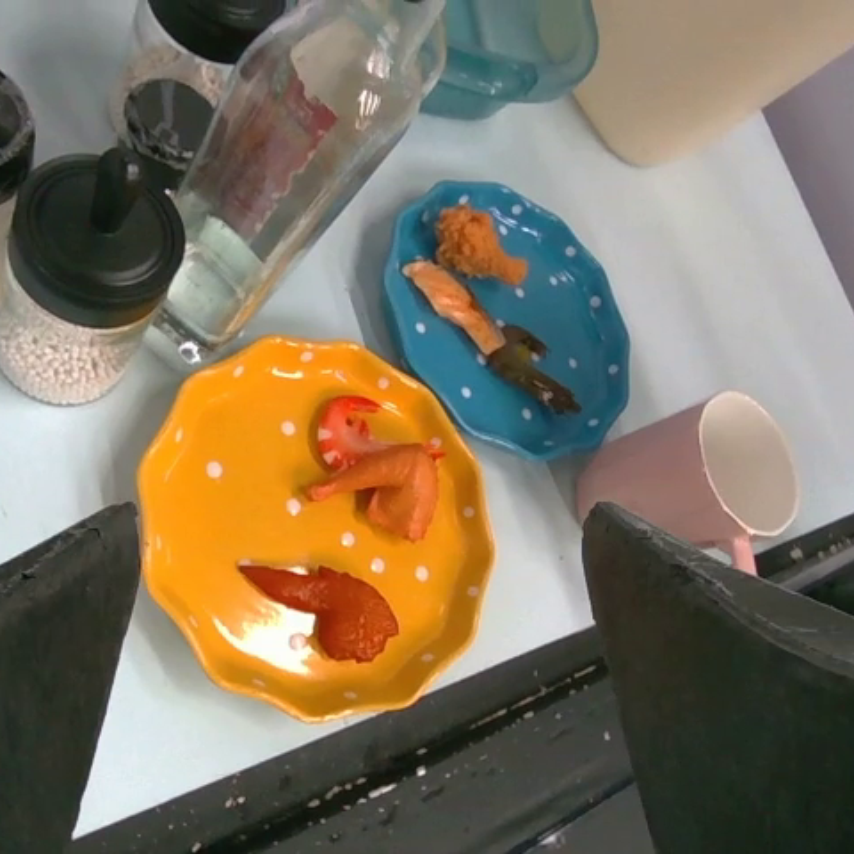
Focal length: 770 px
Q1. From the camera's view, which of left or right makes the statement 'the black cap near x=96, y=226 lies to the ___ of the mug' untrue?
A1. right

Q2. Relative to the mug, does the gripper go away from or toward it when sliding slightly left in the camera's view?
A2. away from

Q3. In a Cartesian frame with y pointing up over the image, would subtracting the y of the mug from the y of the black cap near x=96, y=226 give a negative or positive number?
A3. positive

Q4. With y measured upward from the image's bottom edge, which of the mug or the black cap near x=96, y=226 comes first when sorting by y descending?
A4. the black cap

